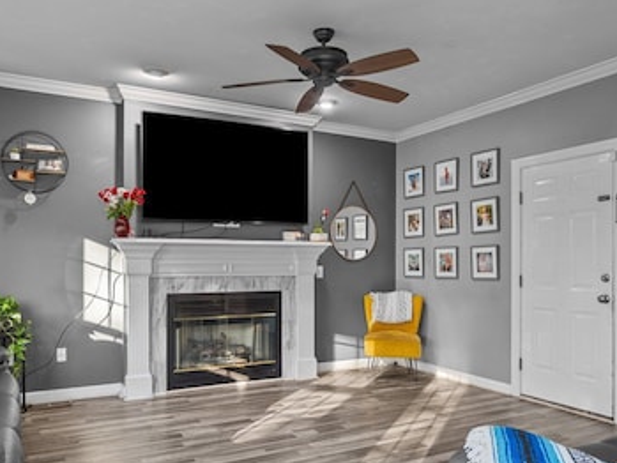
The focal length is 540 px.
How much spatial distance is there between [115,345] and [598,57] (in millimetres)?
4440

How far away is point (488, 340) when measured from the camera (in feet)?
16.6

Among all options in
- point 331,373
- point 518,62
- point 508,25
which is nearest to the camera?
point 508,25

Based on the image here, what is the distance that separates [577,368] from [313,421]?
7.06ft

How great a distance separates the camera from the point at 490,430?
1601 millimetres

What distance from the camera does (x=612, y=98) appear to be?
413 cm

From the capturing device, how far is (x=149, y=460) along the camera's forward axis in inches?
122

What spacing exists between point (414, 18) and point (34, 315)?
3628 millimetres

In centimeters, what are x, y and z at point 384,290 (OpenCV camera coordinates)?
(86, 69, 613)

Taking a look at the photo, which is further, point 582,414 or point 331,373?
point 331,373

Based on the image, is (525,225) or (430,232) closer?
(525,225)

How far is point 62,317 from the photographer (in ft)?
14.5

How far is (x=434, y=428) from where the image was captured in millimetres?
3744

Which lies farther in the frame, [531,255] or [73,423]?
[531,255]

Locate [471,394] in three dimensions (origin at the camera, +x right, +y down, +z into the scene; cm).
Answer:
(145, 147, 476)

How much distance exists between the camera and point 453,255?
5457 mm

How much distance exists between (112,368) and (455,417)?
2.89 meters

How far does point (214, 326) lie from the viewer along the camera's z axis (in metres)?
5.02

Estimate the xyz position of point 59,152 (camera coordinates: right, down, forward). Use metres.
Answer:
(-2.09, -0.65, 4.46)

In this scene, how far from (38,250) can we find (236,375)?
2062 millimetres

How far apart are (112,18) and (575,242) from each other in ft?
12.3

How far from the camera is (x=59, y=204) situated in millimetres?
4462

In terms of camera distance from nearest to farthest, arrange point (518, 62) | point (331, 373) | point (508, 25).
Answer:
point (508, 25)
point (518, 62)
point (331, 373)
